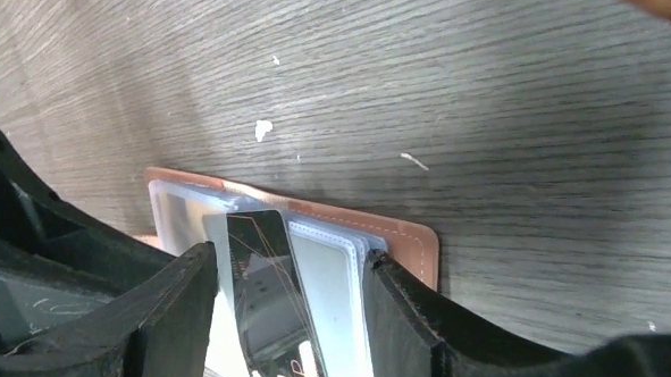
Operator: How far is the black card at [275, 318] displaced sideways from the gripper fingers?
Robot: Roughly 0.2 inches left for the black card at [275, 318].
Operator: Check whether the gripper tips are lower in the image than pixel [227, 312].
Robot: No.
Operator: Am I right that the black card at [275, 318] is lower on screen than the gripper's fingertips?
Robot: Yes.
